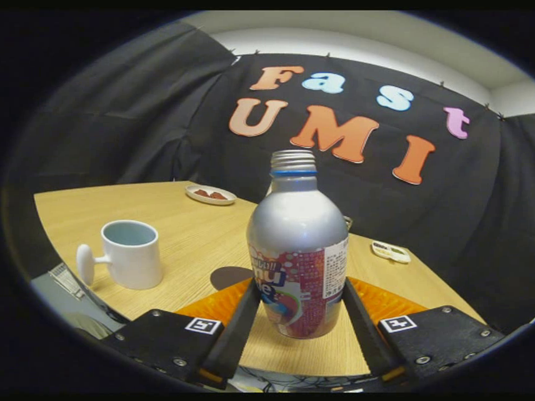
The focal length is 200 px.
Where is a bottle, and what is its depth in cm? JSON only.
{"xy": [299, 258], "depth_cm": 10.8}
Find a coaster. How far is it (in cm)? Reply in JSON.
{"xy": [227, 277], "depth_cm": 31.2}
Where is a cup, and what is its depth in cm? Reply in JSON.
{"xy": [130, 253], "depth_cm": 15.5}
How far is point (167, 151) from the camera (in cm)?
101.0
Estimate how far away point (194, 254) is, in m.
0.344
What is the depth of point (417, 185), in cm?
80.0
